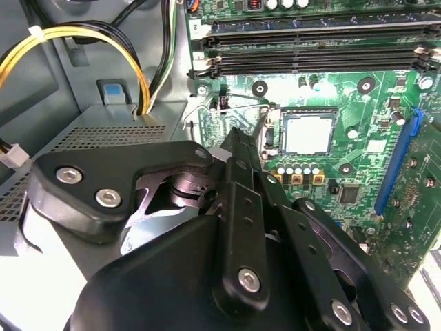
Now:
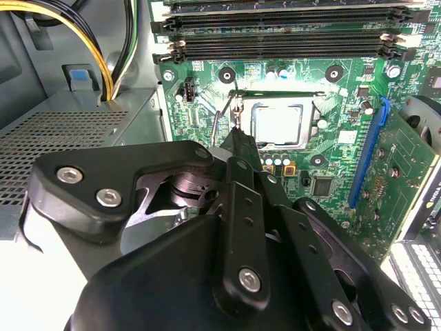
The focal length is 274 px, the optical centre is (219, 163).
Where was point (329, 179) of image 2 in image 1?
[356, 187]
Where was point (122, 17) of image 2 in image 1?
[160, 34]
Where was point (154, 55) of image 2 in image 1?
[191, 71]
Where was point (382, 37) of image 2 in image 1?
[416, 50]
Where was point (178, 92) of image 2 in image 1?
[211, 106]
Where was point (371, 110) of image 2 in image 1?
[403, 121]
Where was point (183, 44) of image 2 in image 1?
[219, 59]
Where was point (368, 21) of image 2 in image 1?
[403, 35]
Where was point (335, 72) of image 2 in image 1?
[367, 84]
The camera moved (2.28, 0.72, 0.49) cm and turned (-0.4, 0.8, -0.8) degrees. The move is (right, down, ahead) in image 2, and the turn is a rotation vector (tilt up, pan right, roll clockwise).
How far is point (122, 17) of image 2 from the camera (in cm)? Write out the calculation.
In image 1: (160, 34)
Lens distortion: small
Without the rotation = (160, 34) rotated by (0.4, -0.8, 0.8) degrees = (158, 30)
Parallax in x = 158 − 122 = 36 px
Pixels from centre = 158 − 219 = -61 px
Depth = (focal length × move right − pixels from centre × move ahead) ÷ parallax = (274 × 2.28 − (-61) × 0.49) ÷ 36 = (624.72 − (-29.89)) ÷ 36 = 654.61 ÷ 36 = 18.2 cm
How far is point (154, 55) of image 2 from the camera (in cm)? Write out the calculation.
In image 1: (191, 71)
Lens distortion: small
Without the rotation = (191, 71) rotated by (0.4, -0.8, 0.8) degrees = (188, 68)
Parallax in x = 188 − 154 = 34 px
Pixels from centre = 188 − 219 = -31 px
Depth = (focal length × move right − pixels from centre × move ahead) ÷ parallax = (274 × 2.28 − (-31) × 0.49) ÷ 34 = (624.72 − (-15.19)) ÷ 34 = 639.91 ÷ 34 = 18.8 cm
